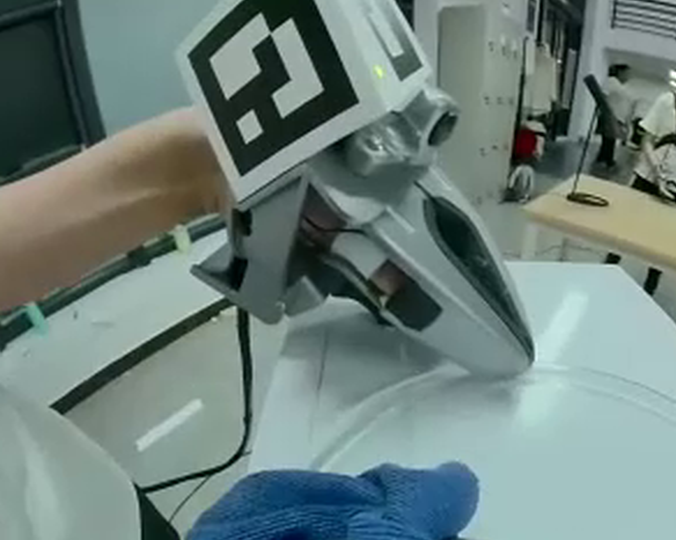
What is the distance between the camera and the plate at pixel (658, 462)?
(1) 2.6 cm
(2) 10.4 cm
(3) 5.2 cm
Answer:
2
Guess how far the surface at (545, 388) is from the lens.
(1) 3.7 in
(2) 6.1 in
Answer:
2
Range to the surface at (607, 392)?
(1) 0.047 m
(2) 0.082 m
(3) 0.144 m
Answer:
3
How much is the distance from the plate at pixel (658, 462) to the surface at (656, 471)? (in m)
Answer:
0.006 m.
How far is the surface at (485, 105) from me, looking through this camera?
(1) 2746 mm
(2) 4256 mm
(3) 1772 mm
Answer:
1
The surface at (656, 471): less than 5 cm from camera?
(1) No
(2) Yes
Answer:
1
